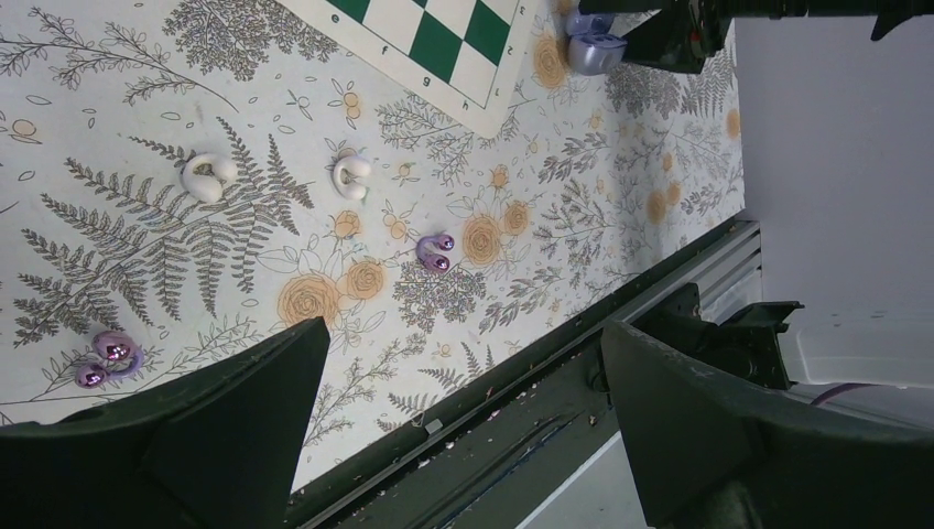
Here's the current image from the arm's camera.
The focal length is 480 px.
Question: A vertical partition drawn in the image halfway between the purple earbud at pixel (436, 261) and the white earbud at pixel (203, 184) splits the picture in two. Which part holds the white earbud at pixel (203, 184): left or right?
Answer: left

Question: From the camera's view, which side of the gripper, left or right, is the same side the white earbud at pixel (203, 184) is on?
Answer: left

